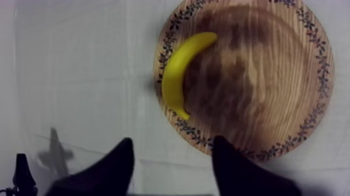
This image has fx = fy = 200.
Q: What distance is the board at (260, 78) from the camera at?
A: About 0.309 metres.
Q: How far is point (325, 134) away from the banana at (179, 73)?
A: About 0.282 metres.
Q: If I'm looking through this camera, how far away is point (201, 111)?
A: About 0.349 metres.
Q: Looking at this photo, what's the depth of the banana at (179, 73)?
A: About 0.316 metres.
